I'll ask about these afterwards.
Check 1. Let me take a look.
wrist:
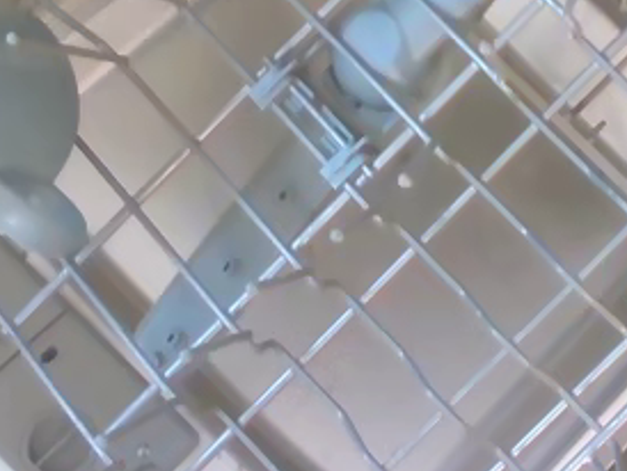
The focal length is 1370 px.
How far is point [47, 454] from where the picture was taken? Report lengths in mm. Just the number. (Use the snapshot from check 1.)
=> 732
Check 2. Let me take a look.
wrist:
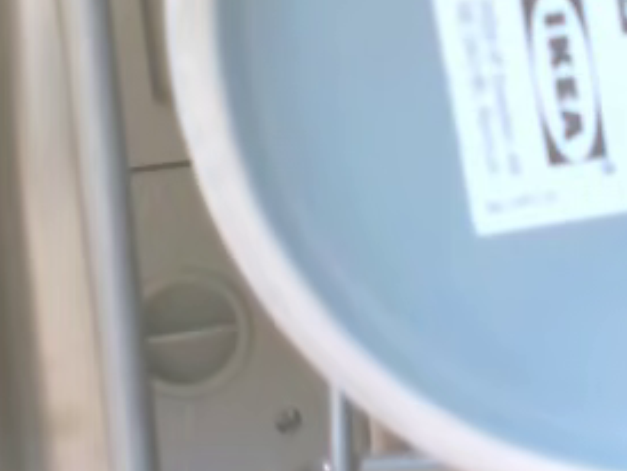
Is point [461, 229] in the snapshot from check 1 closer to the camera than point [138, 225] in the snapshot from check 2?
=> no
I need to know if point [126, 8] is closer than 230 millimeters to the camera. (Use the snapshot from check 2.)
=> no
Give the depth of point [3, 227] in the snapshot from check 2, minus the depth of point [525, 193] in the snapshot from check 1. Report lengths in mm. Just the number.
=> -376
